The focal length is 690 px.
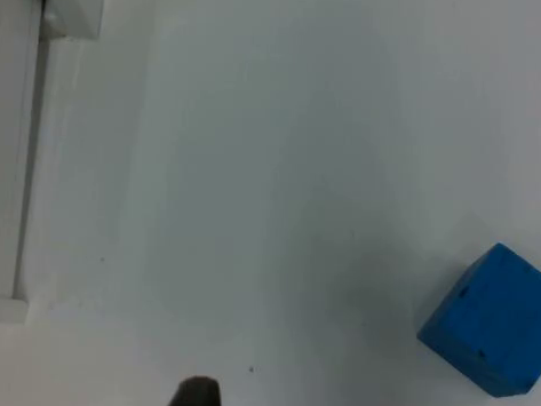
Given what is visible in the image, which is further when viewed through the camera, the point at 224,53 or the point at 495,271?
the point at 224,53

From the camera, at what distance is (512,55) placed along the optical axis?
0.411 metres

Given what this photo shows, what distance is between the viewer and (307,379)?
1.157 ft

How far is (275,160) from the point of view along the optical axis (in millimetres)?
391

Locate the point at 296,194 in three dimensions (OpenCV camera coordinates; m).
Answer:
(0.015, -0.004, 0.385)

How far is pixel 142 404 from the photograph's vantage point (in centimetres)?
34.9

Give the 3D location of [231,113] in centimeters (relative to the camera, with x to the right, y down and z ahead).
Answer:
(-2.2, -5.1, 40.1)

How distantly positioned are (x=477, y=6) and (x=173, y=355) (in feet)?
0.874

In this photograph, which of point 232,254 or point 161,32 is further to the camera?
point 161,32

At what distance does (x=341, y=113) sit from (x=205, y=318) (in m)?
0.139

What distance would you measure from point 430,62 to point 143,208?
184mm

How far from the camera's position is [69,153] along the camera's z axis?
39.4 cm

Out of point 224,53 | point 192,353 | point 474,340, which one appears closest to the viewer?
point 474,340

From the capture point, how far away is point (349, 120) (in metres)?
0.399

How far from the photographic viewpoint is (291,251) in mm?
375

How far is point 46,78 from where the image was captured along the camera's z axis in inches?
16.12

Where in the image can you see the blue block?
(503,317)

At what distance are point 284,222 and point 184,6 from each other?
0.148 m

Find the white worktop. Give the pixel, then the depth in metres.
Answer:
[286, 150], 0.393 metres
